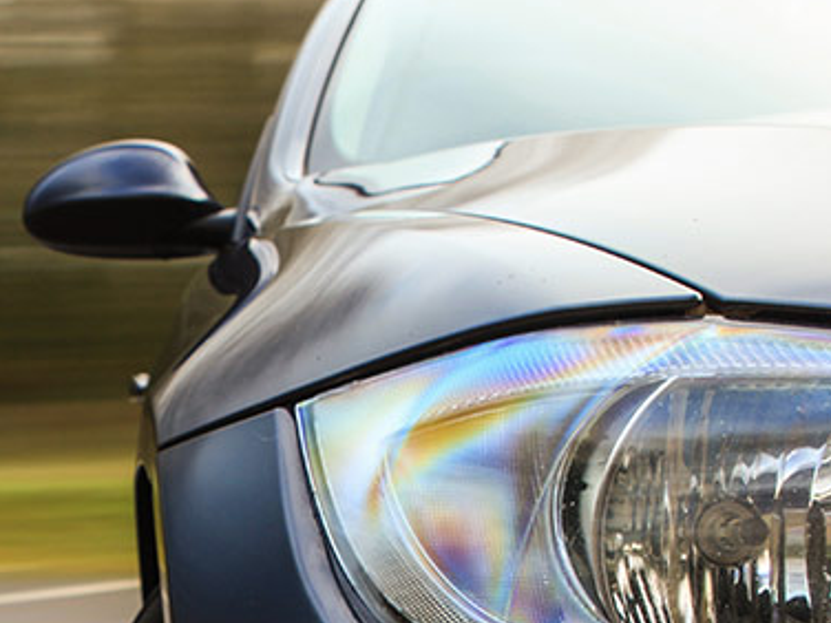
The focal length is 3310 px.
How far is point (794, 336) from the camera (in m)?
1.922
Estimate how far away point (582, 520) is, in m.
1.940
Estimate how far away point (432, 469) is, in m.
1.985
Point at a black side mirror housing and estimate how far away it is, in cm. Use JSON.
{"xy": [127, 204], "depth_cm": 313.2}
